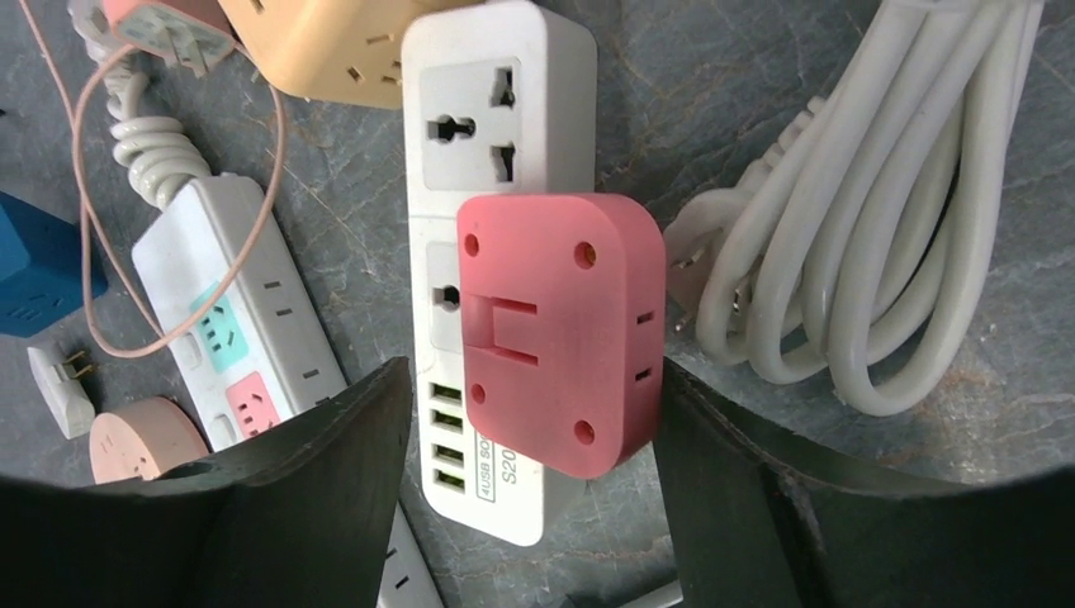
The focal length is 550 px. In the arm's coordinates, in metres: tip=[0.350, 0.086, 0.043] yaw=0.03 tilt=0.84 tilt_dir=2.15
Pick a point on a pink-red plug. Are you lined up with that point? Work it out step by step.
Pink-red plug: at (559, 333)
Where the gripper would land if lowered straight down: (528, 367)
Gap right in the picture ≈ 0.022 m
Gap up in the picture ≈ 0.017 m
Picture right, in the arm's axes = (cos(yaw), sin(yaw)) = (cos(0.03), sin(0.03)) = (1.000, 0.030)
Picture up, in the arm's axes = (-sin(yaw), cos(yaw)) = (-0.030, 1.000)
Move = gap right · picture right + gap up · picture up = 0.022 · (1.000, 0.030) + 0.017 · (-0.030, 1.000) = (0.021, 0.018) m
Goal = tip + move = (0.350, 0.086) + (0.021, 0.018) = (0.371, 0.104) m
Distance to move = √(0.021² + 0.018²) = 0.028 m
Lined up (within 0.02 m)? 0.028 ≥ 0.02, so no
